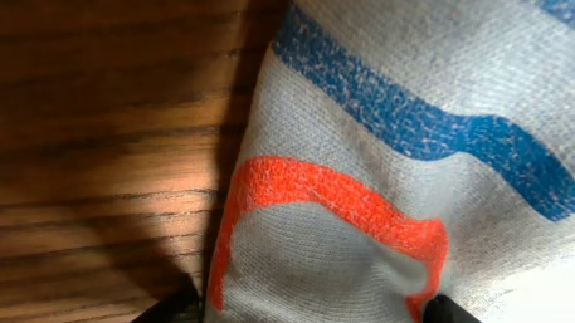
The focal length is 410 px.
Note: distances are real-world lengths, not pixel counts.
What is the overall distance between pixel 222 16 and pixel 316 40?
16 mm

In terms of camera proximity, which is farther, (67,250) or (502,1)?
(67,250)

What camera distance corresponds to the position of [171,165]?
0.077m

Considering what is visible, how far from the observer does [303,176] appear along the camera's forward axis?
6.9 cm

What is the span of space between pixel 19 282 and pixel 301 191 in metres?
0.059

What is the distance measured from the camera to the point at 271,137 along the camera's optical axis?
67mm

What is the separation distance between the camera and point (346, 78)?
0.061 metres

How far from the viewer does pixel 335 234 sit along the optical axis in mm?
73

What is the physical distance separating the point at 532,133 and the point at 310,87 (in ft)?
0.121

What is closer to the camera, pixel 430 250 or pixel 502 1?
pixel 502 1

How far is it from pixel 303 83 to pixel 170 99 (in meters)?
0.024

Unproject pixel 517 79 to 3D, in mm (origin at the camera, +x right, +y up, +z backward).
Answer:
(34, 12, -59)

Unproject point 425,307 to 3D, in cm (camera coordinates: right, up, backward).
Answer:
(3.1, -3.2, -8.8)

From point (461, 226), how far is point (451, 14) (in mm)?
41

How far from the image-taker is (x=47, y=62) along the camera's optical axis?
63 millimetres

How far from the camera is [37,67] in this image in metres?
0.063

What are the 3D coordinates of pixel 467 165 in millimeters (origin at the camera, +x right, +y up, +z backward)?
(31, -1, -69)

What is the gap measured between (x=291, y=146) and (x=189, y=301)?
4.6cm

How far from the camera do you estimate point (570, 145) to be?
0.063 metres

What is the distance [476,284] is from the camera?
0.082 meters
